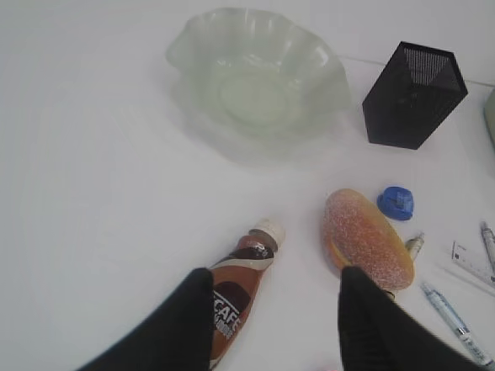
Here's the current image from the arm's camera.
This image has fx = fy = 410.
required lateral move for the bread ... Right
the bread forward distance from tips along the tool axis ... 24.5 cm
